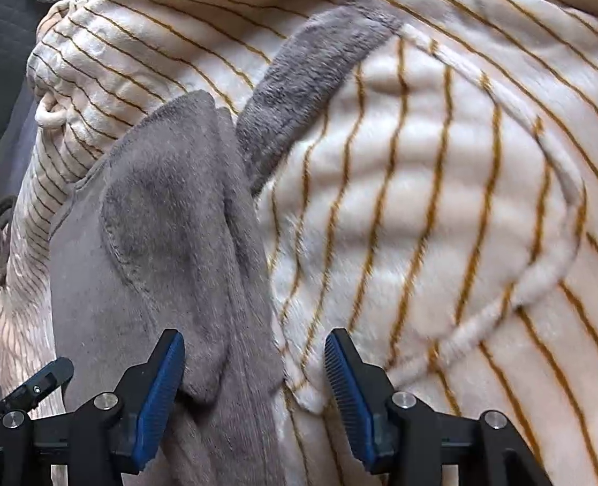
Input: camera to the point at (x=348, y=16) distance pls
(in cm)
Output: 14.0 cm.
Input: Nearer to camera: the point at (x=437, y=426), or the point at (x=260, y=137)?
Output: The point at (x=437, y=426).
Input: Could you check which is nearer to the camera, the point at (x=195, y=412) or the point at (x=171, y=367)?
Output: The point at (x=171, y=367).
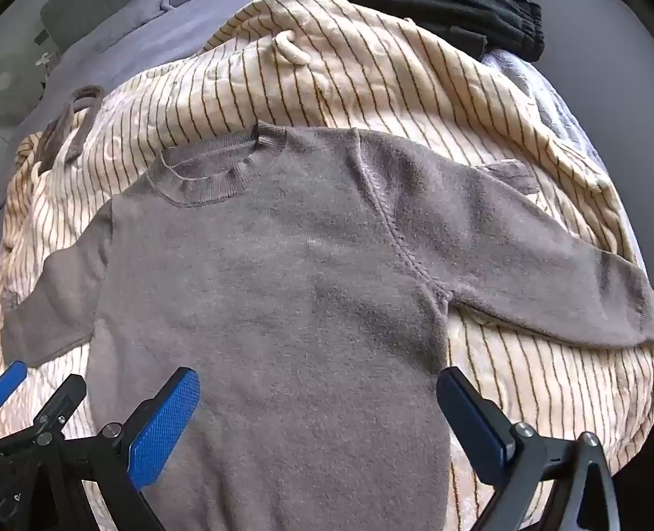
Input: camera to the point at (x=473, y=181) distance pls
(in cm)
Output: 24.5 cm.
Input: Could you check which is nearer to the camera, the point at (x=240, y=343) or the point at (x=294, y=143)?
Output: The point at (x=240, y=343).
